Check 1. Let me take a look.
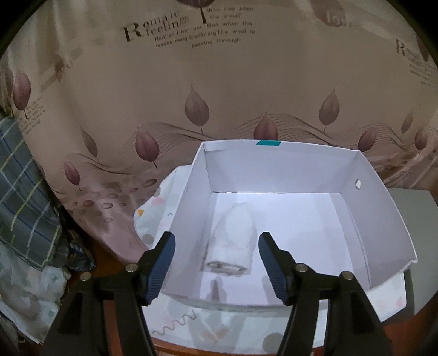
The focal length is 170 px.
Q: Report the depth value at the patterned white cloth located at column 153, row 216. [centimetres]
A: Approximately 42.5 centimetres
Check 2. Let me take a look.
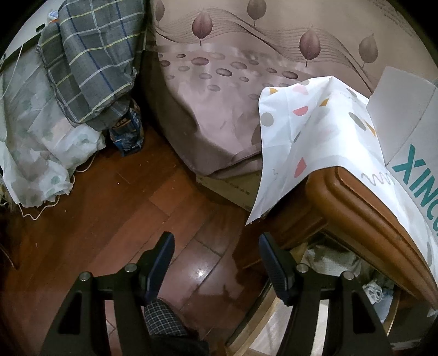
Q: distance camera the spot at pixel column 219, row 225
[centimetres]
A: Approximately 58.5 centimetres
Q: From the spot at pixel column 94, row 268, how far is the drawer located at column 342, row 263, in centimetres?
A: Approximately 72.8 centimetres
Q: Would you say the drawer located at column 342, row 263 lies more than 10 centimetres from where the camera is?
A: Yes
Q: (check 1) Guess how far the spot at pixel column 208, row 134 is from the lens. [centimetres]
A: Approximately 38.3 centimetres
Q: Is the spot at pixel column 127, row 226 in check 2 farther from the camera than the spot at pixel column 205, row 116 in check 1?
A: Yes
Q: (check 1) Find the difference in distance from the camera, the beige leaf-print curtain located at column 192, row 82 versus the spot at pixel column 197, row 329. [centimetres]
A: Approximately 12.0 centimetres
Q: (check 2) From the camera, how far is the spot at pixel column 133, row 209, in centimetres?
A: Approximately 59.0 centimetres
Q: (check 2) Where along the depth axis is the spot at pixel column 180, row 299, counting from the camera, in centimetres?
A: Approximately 43.6 centimetres
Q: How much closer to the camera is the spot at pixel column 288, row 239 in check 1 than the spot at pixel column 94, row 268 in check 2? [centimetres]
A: 19.1 centimetres
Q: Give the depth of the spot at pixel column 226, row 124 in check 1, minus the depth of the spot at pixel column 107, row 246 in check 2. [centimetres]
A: -14.0 centimetres
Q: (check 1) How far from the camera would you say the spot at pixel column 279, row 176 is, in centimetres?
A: Approximately 29.7 centimetres
